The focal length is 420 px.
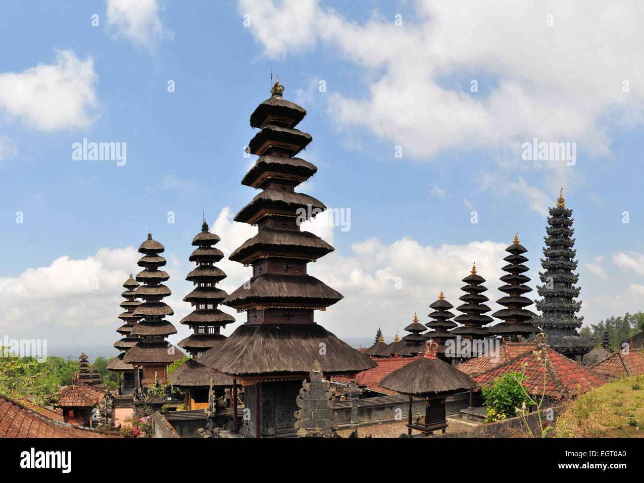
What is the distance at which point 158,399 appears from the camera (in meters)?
25.3

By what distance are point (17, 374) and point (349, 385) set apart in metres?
26.3

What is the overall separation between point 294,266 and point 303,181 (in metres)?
5.13

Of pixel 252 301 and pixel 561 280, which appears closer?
pixel 252 301

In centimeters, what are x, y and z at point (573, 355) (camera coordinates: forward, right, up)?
(4558, 2743, -1243)

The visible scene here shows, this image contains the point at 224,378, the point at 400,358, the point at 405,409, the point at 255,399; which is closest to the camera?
the point at 255,399

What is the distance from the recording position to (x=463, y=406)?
26007 mm

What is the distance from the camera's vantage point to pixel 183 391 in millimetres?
34718

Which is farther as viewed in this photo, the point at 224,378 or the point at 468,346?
the point at 468,346

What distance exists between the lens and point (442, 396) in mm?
18501

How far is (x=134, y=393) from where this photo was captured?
35699 millimetres

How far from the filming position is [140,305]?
39796mm

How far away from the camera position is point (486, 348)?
4364 centimetres

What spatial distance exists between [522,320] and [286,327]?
111ft

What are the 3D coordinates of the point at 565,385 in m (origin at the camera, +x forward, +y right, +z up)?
(20.42, 11.92, -7.05)

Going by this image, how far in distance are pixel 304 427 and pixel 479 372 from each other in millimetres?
18064

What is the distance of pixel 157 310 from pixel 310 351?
2381 cm

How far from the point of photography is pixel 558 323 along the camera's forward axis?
4506cm

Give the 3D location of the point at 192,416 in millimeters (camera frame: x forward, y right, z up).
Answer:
(23347, -7215, -9729)

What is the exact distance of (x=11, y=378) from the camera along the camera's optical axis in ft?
99.2

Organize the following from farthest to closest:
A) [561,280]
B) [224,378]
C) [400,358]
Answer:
[561,280], [400,358], [224,378]

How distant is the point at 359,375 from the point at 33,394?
85.4 ft

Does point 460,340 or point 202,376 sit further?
point 460,340
